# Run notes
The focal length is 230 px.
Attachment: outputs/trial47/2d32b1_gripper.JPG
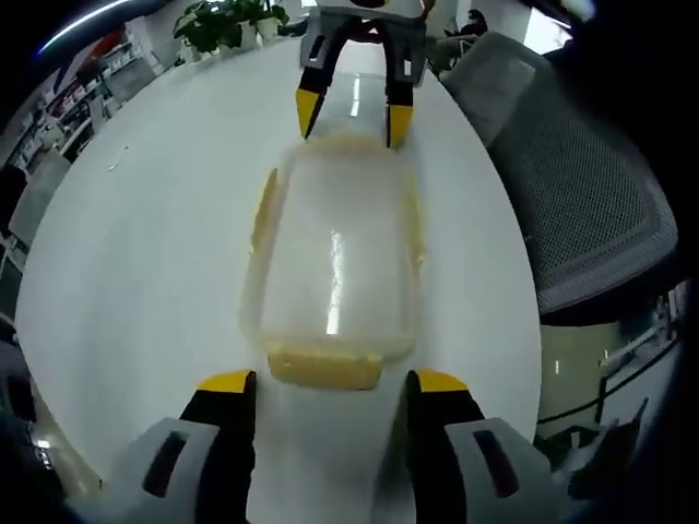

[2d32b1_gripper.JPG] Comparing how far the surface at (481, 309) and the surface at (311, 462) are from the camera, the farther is the surface at (481, 309).
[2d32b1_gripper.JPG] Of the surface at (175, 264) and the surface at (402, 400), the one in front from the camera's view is the surface at (402, 400).
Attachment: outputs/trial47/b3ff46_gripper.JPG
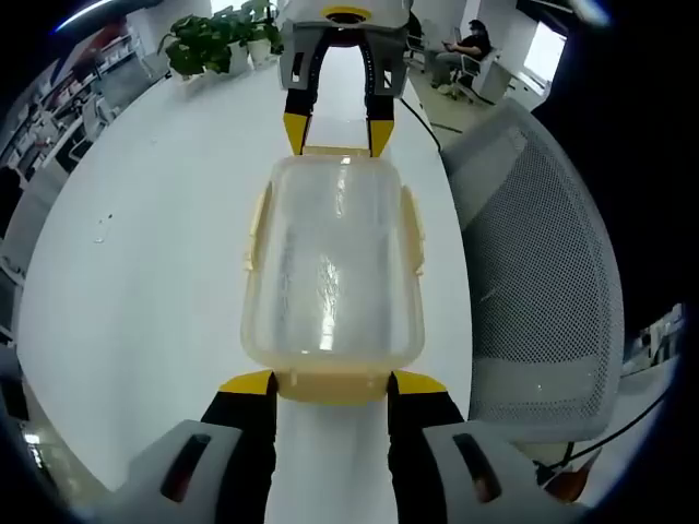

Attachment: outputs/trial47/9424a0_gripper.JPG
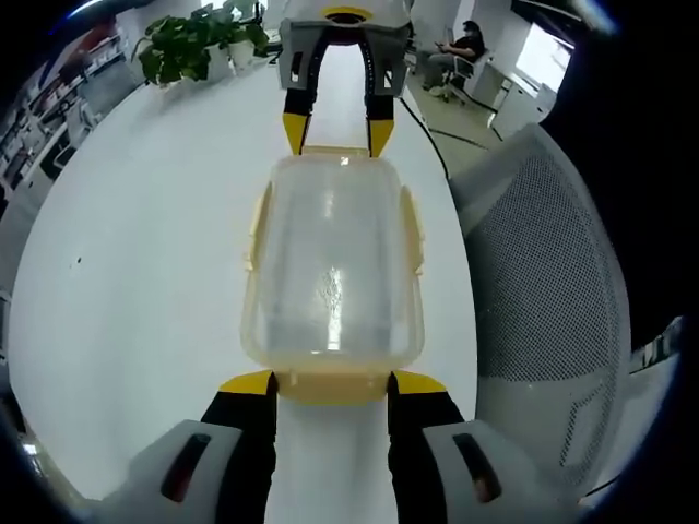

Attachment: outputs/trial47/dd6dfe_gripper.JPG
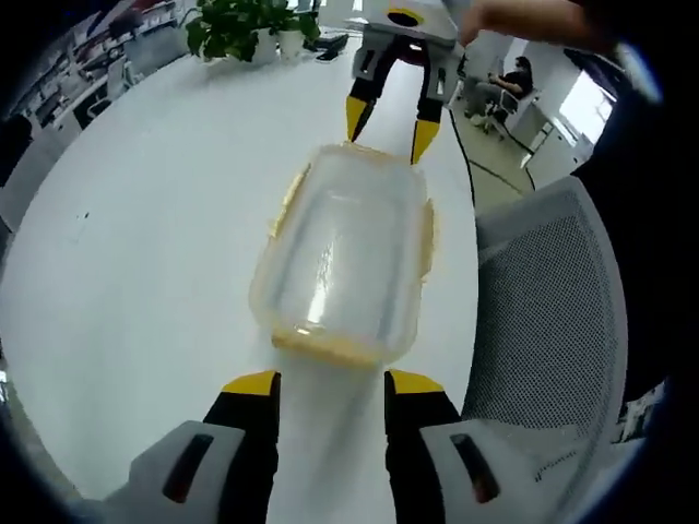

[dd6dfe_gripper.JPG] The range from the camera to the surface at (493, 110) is 202.9 cm.
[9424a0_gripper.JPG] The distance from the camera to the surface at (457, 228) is 27.1 cm.
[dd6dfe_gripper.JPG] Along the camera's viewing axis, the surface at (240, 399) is 7.7 cm out.
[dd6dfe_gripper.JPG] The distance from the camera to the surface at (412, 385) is 9.0 cm.
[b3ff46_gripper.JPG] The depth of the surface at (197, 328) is 20.6 cm.
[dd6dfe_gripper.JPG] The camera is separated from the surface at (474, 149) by 195.2 cm.
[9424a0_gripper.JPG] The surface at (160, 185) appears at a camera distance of 25.7 cm.
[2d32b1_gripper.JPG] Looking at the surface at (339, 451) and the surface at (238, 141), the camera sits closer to the surface at (339, 451).
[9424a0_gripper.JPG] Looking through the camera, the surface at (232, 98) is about 37.1 cm away.
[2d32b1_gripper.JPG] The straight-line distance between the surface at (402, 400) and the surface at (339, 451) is 4.9 cm.
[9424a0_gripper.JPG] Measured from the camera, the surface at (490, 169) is 25.4 cm away.
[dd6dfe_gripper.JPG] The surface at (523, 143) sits 219.8 cm from the camera.
